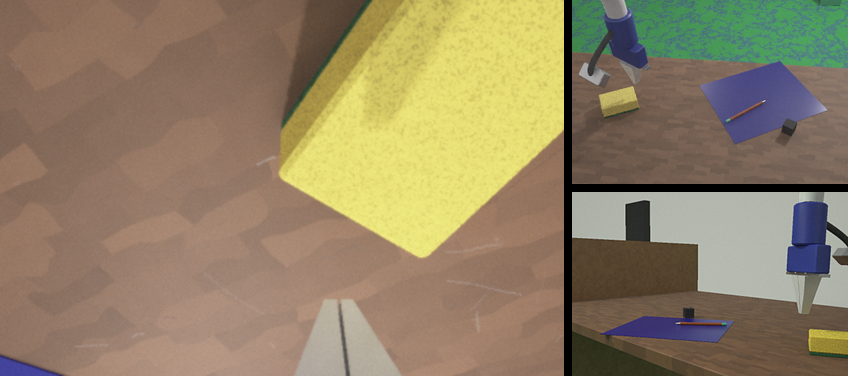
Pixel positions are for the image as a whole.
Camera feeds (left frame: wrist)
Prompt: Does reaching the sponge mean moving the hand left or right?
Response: To reach the sponge, the hand has to go right.

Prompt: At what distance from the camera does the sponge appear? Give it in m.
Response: The sponge appears at a camera distance of 0.133m.

